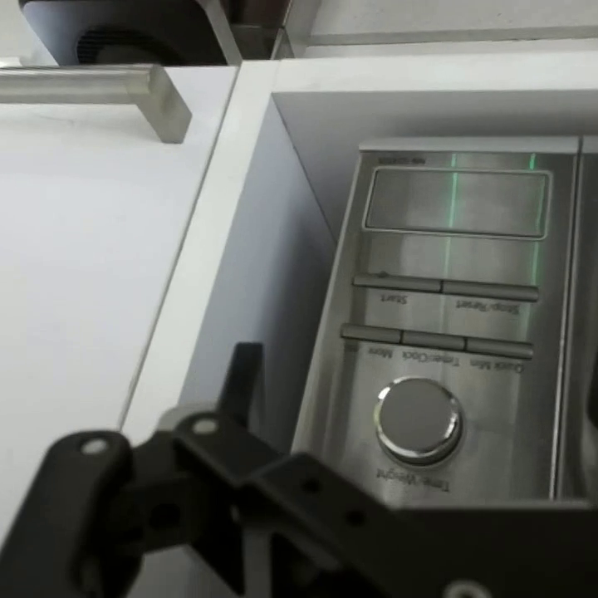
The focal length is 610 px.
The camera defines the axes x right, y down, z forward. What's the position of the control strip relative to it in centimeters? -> (4.5, 0.5, 23.0)
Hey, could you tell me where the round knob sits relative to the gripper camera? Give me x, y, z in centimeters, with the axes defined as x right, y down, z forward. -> (3.6, 3.9, 20.0)
